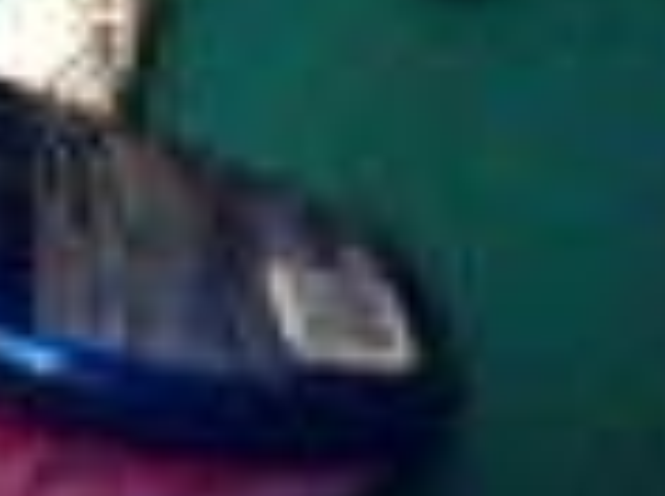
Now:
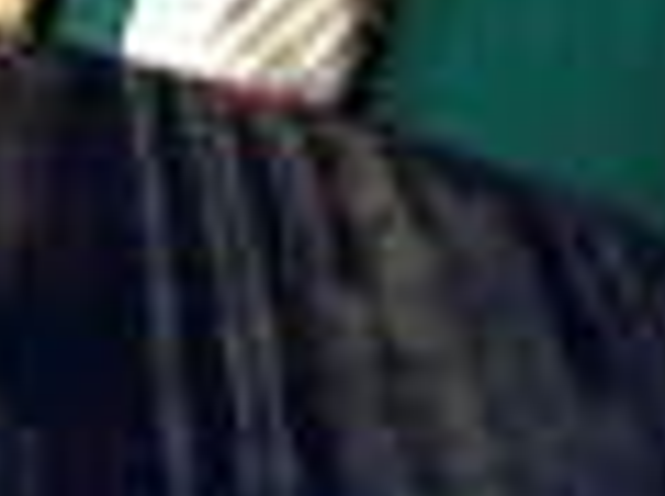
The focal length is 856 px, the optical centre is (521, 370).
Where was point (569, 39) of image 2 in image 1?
[241, 108]
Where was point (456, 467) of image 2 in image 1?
[127, 207]
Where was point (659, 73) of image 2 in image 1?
[288, 120]
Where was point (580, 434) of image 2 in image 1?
[182, 215]
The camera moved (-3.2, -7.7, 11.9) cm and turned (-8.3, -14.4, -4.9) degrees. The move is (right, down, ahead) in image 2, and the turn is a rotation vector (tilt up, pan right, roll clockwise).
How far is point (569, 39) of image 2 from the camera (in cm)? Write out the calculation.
Match in image 1: (241, 108)
Lens distortion: too large to triangulate
Depth ≈ 21.9 cm
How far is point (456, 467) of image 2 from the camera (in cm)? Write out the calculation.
Match in image 1: (127, 207)
Lens distortion: too large to triangulate
Depth ≈ 7.0 cm
